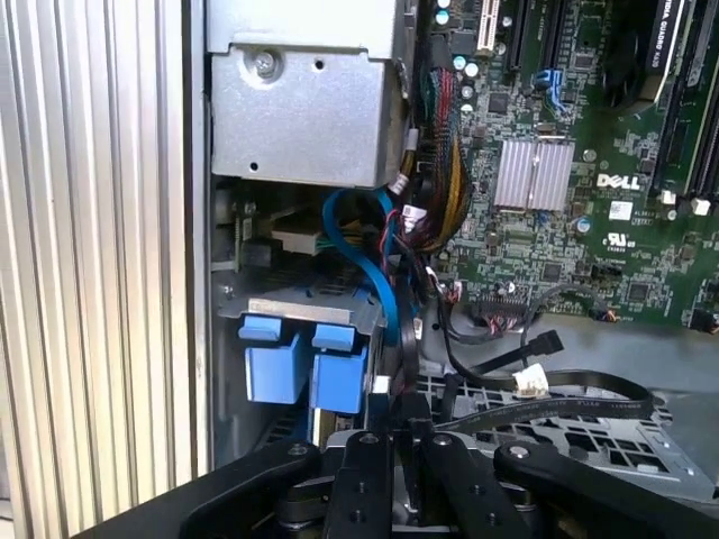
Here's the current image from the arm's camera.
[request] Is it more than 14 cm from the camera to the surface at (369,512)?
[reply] No.
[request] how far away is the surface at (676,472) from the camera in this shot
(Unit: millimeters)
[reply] 244 mm.
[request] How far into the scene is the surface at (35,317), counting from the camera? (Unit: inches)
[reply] 15.3 in.
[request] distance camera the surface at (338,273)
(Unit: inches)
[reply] 9.7 in.
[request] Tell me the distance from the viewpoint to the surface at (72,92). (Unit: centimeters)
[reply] 33.9 cm.
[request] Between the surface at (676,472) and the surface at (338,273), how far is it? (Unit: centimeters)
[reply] 21.8 cm.
